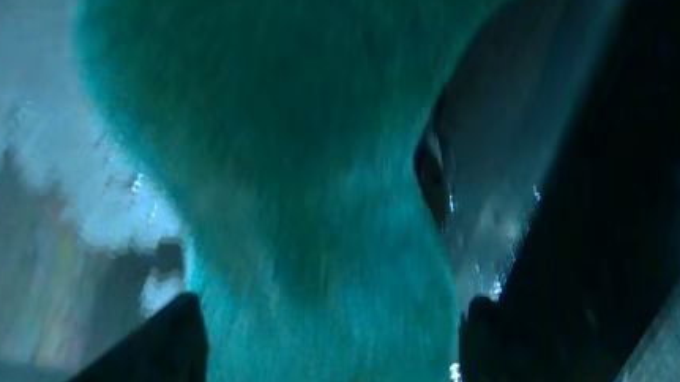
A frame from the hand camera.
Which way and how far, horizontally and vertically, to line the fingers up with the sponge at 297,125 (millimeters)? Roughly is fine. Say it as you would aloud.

Left five millimetres; up thirty-five millimetres.

